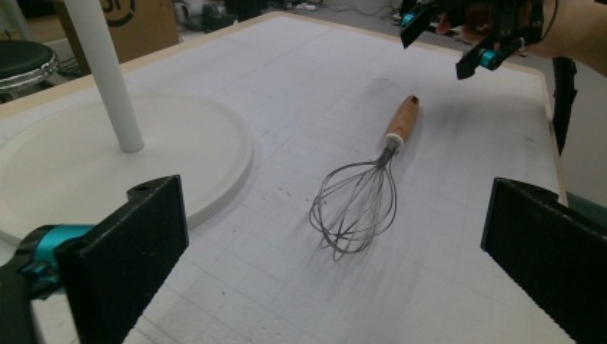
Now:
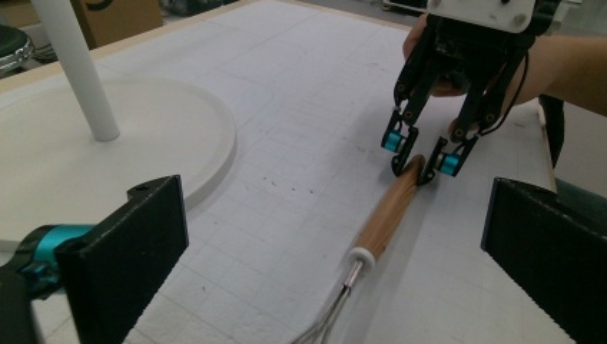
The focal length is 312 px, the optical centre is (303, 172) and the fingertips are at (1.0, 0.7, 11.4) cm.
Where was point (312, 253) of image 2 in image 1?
[326, 262]
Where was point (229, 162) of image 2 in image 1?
[246, 173]
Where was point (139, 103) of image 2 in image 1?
[162, 117]
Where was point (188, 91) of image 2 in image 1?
[207, 105]
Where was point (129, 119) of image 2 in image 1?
[152, 132]
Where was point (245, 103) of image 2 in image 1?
[261, 117]
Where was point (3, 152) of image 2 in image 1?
[39, 163]
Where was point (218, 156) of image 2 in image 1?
[236, 168]
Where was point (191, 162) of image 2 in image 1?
[210, 173]
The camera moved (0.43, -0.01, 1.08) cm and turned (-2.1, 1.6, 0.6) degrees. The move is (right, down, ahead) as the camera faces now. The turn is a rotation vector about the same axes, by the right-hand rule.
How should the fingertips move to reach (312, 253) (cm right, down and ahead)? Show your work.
Match in image 1: (326, 262)
Lens distortion: small
Corrected for the turn = (326, 262) rotated by (2.1, -1.6, -0.6) degrees = (318, 249)
Disparity in x = 318 − 312 = 6 px, too small to triangulate
Estimated depth ≈ 20.4 cm
Right of the camera = (x − centre x) × depth ÷ focal length = (312 − 303) × 20.4 ÷ 312 = 0.6 cm
Down from the camera = (y − centre y) × depth ÷ focal length = (253 − 172) × 20.4 ÷ 312 = 5.3 cm
Offset = (right, down, depth) − fingertips = (0.6, 5.3, 20.4) − (1.0, 0.7, 11.4) = (-0.4, 4.6, 9.0) cm
Between the fingers? no
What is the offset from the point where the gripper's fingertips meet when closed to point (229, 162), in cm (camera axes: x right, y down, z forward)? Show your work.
Match in image 1: (246, 173)
Lens distortion: small
Corrected for the turn = (246, 173) rotated by (2.1, -1.6, -0.6) degrees = (237, 162)
Disparity in x = 237 − 229 = 8 px, too small to triangulate
Estimated depth ≈ 25.6 cm
Right of the camera = (x − centre x) × depth ÷ focal length = (229 − 303) × 25.6 ÷ 312 = -6.1 cm
Down from the camera = (y − centre y) × depth ÷ focal length = (162 − 172) × 25.6 ÷ 312 = -0.8 cm
Offset = (right, down, depth) − fingertips = (-6.1, -0.8, 25.6) − (1.0, 0.7, 11.4) = (-7.1, -1.5, 14.2) cm
Between the fingers? no
